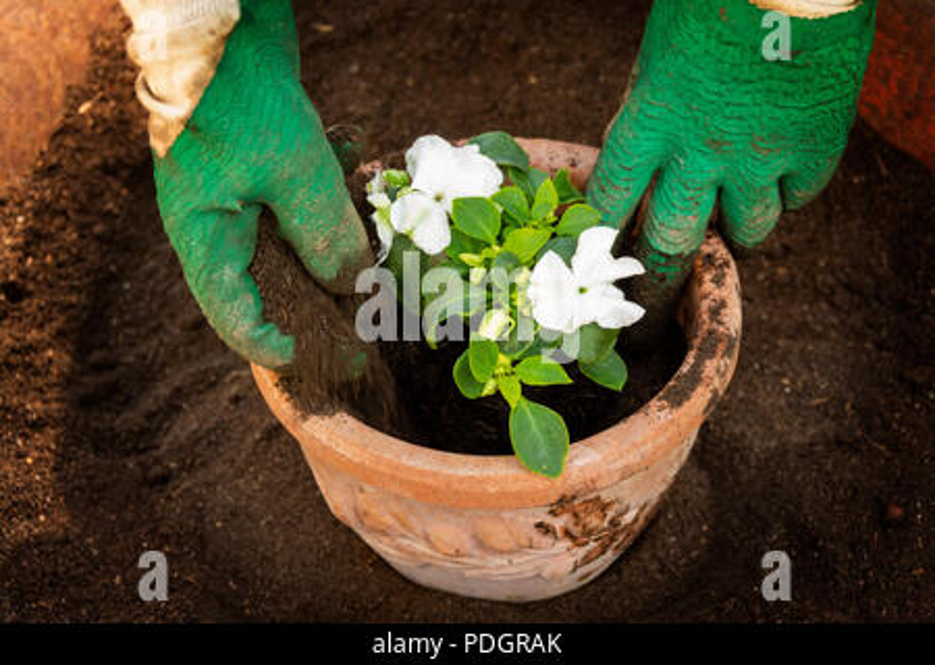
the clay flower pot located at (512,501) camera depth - 0.561 m.
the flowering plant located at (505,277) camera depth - 0.562 m.
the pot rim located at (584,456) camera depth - 0.559 m.
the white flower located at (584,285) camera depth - 0.554 m.
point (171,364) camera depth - 0.783 m.
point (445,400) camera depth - 0.665 m.
